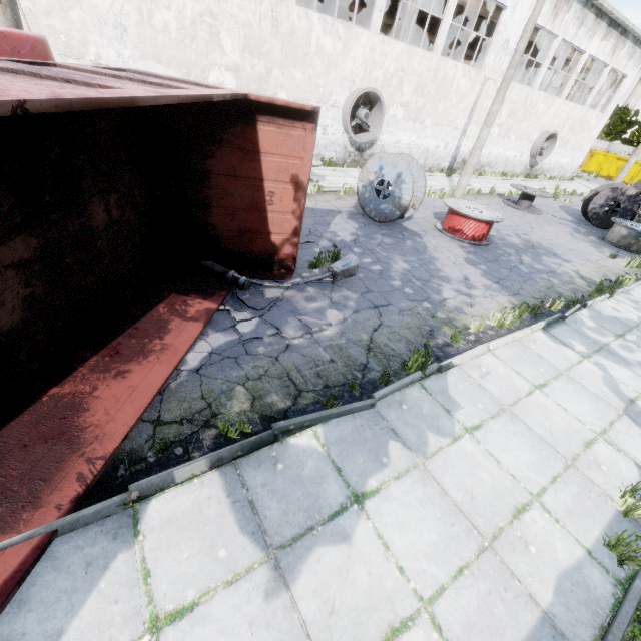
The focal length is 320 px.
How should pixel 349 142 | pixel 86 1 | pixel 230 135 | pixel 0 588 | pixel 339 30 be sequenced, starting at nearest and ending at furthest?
pixel 0 588 → pixel 230 135 → pixel 86 1 → pixel 339 30 → pixel 349 142

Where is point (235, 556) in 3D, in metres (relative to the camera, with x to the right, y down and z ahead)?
(-0.76, 2.13, 2.89)

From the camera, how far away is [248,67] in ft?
39.7

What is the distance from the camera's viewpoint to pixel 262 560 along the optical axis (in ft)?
9.53

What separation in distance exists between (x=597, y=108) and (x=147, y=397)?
133 ft

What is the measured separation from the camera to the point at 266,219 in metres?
6.10

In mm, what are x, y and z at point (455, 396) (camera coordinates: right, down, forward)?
(2106, 1182, 5012)

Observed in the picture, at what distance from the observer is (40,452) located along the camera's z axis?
3.16 metres

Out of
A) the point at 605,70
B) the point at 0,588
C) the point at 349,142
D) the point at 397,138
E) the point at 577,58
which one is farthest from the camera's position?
the point at 577,58

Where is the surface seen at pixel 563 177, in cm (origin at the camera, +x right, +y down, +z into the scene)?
(2166, -1273, 2858)

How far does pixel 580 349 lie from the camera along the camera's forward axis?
6.77 metres

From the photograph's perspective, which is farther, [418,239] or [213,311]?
[418,239]

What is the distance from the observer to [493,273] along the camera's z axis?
9.19 metres

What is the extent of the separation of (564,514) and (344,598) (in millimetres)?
2861

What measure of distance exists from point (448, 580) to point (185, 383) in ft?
11.9

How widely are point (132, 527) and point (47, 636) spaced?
2.50 feet

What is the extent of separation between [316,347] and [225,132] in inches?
146

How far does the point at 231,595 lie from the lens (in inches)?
105

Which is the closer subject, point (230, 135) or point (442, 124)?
point (230, 135)

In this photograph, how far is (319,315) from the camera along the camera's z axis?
6.03 metres

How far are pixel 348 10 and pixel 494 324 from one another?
35.3m

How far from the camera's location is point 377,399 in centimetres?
457

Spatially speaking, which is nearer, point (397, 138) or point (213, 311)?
point (213, 311)
